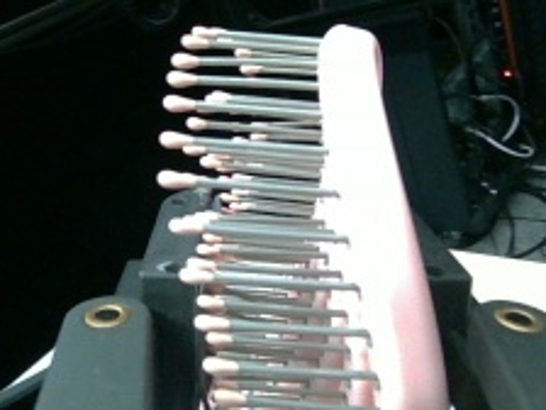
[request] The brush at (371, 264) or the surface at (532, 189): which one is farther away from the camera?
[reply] the surface at (532, 189)
